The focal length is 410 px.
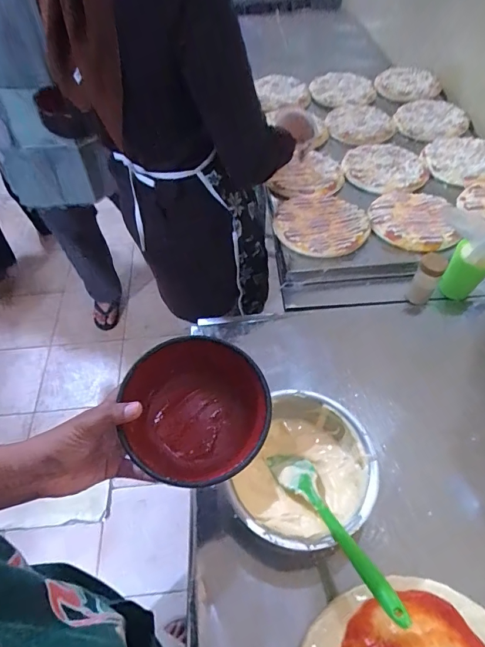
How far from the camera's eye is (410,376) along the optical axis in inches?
30.77

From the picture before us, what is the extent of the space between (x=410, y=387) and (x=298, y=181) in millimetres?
588

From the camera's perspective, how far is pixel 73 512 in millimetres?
1301

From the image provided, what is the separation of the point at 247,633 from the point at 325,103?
1353 millimetres

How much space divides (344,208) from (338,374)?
1.319 feet

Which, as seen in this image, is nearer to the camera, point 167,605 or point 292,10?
point 167,605

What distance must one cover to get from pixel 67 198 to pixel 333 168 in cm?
85.3

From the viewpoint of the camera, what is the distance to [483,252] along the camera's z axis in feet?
2.160

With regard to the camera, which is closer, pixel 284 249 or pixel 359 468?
pixel 359 468

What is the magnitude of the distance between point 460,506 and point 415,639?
0.331 metres

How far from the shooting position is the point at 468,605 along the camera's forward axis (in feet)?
1.577

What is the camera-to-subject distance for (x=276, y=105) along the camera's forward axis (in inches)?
48.30

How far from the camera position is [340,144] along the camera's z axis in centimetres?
113.3

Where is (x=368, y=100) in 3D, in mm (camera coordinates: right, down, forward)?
(393, -696, 1276)

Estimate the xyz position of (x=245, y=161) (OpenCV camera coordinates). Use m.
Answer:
(0.005, -0.295, 0.743)

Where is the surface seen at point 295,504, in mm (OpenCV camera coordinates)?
(69, 238, 537)

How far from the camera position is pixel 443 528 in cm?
72.6

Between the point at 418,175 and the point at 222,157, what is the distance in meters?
0.558

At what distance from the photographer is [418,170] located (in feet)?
3.393

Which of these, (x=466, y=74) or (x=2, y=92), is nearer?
(x=2, y=92)

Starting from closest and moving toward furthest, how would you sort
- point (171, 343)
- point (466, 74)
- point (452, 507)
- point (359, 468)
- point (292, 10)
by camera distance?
1. point (171, 343)
2. point (359, 468)
3. point (452, 507)
4. point (466, 74)
5. point (292, 10)

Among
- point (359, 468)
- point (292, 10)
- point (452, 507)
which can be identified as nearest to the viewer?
point (359, 468)

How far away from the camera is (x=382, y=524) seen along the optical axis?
0.763 m
